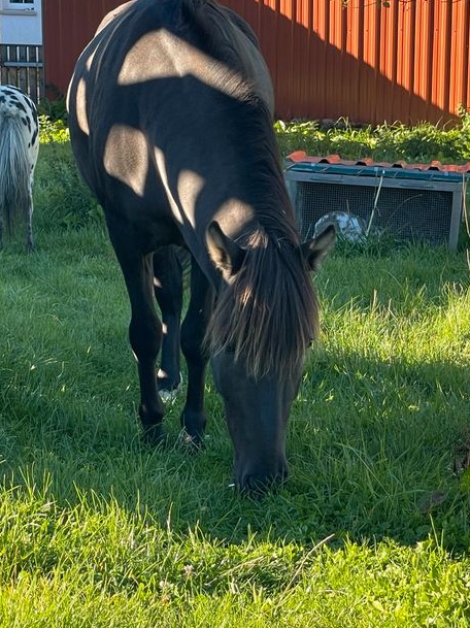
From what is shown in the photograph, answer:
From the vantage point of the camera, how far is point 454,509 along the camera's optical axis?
3.93 m

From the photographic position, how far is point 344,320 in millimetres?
6233

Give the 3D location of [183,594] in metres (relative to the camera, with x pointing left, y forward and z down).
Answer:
(0.16, 3.31, 0.90)

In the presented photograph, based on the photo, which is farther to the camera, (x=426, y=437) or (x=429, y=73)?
(x=429, y=73)

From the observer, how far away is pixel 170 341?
5788 mm

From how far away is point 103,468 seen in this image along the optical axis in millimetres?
4271

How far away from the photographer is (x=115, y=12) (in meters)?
6.58

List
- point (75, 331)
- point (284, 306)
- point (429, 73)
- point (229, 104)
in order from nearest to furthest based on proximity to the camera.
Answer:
point (284, 306) → point (229, 104) → point (75, 331) → point (429, 73)

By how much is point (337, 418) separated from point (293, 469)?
0.66m

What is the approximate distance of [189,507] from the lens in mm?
3912

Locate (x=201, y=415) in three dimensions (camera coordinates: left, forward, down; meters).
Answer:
(0.16, 4.85, 0.47)

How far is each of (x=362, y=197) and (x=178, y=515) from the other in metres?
5.45

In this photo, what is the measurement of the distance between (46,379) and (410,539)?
213 cm

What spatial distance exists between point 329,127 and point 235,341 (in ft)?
42.9

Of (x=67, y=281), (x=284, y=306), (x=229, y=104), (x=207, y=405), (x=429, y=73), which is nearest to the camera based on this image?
(x=284, y=306)

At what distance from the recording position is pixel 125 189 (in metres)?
4.84

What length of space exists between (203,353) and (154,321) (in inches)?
16.1

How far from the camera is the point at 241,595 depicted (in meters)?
3.26

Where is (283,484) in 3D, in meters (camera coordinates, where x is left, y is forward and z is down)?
(-0.18, 3.92, 0.64)

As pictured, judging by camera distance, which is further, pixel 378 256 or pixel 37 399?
pixel 378 256

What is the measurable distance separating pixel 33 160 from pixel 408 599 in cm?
697

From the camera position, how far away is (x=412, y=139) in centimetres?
1348

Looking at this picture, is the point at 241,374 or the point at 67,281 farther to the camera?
the point at 67,281
